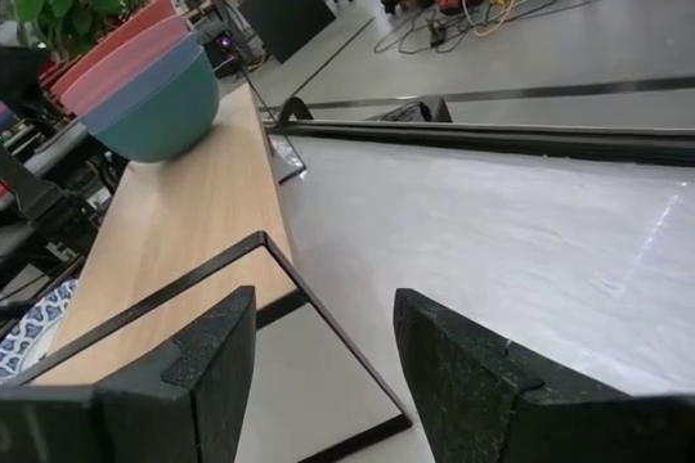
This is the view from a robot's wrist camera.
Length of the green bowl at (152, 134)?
0.13 metres

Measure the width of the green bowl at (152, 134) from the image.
0.07 metres

